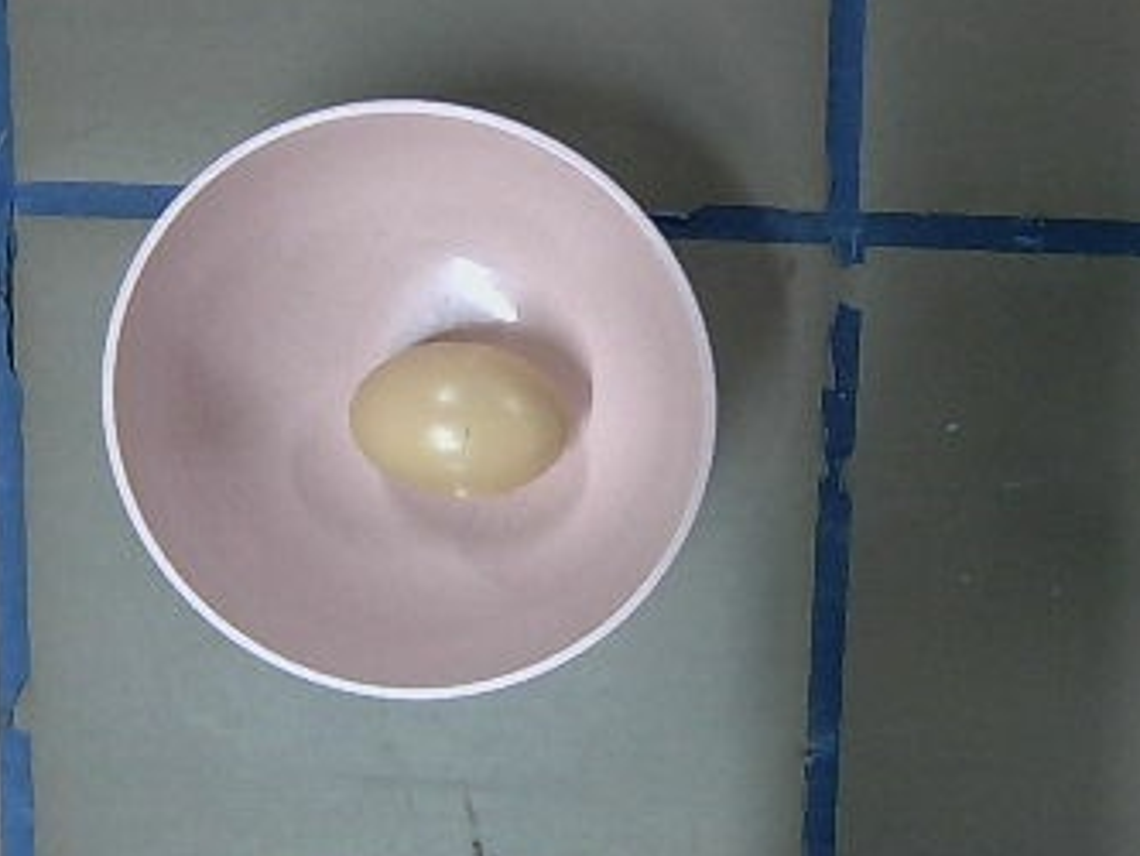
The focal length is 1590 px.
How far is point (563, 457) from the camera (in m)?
0.444
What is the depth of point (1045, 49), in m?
0.443
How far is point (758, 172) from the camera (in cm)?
44.8
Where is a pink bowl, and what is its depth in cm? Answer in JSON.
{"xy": [248, 487], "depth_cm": 43.1}
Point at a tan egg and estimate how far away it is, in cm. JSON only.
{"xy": [470, 419], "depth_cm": 41.6}
